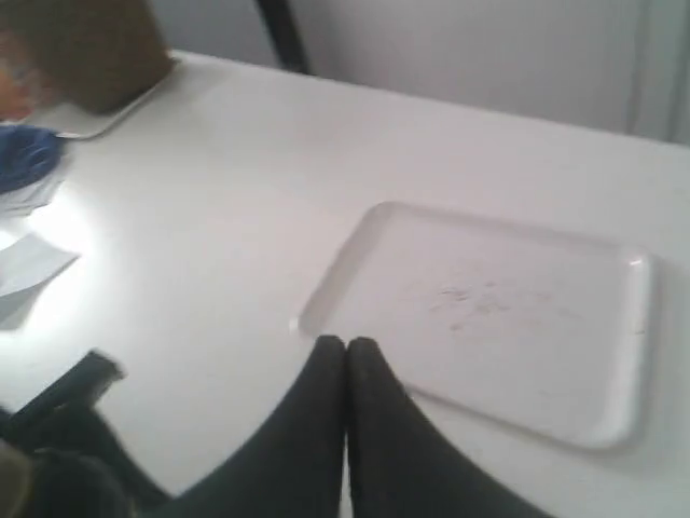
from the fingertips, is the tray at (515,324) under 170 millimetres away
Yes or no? No.
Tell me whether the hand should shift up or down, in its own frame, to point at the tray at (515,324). Down.
